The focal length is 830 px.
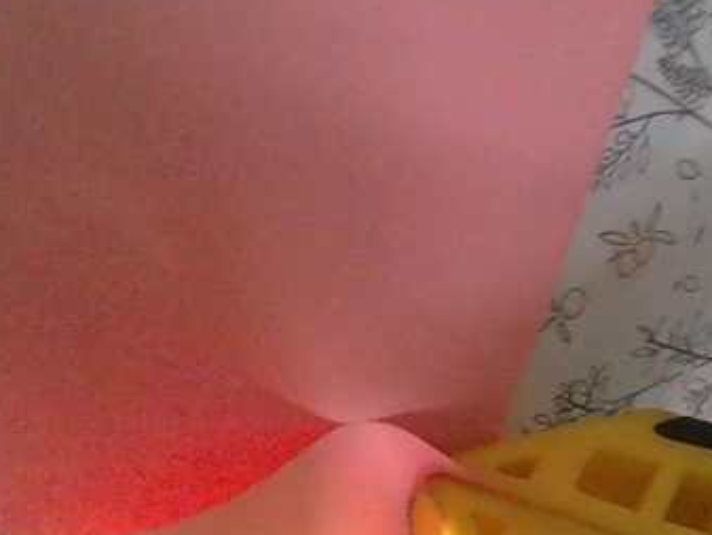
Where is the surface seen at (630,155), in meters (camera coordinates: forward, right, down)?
(0.129, 0.044, -0.018)

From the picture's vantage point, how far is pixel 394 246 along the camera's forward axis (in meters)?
0.112

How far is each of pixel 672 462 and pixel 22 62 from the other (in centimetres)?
9.6

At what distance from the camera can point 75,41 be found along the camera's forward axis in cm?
8.4

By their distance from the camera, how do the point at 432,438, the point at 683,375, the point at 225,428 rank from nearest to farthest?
the point at 225,428 → the point at 432,438 → the point at 683,375

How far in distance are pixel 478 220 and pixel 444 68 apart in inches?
0.89

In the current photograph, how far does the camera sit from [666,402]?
0.522ft

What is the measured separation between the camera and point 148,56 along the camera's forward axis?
3.46 inches

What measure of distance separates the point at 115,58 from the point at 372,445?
0.063 meters

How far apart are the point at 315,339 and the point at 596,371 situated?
60 millimetres

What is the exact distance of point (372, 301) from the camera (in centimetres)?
11.3

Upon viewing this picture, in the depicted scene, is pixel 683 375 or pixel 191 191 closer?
pixel 191 191

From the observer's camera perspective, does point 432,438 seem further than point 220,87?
Yes

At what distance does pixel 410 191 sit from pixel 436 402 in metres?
0.035

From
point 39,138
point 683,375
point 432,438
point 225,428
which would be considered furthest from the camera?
point 683,375

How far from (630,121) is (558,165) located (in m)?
0.015

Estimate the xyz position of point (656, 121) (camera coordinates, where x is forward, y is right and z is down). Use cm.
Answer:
(13.0, 4.8, -2.3)

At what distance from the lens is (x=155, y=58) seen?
88 millimetres

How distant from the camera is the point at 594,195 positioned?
0.128 meters

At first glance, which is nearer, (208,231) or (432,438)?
(208,231)

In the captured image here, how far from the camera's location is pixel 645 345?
0.489 feet

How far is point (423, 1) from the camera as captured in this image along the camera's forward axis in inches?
4.00

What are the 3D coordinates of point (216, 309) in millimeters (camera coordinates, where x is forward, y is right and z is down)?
(101, -17, 5)
